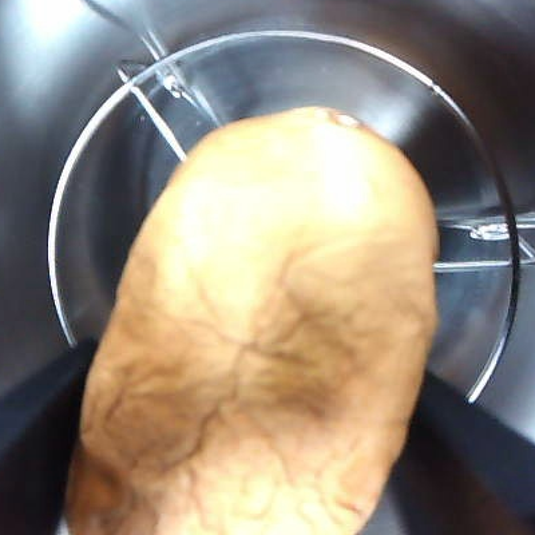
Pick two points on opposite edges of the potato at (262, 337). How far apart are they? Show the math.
True size ≈ 4.3 cm
Endpoints: (116, 299), (422, 380)
Size in pixels = √((422 - 116)² + (380 - 299)²) = 317 px
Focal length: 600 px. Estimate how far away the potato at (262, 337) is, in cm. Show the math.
Depth = focal length · true size / size in pixels = 600 · 4.3 / 317 = 8.1 cm
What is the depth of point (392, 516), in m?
0.110
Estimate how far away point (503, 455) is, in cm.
7.8
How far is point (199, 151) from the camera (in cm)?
8.6
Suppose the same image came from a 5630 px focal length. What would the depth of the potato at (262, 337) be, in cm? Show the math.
Depth = focal length · true size / size in pixels = 5630 · 4.3 / 317 = 76.4 cm
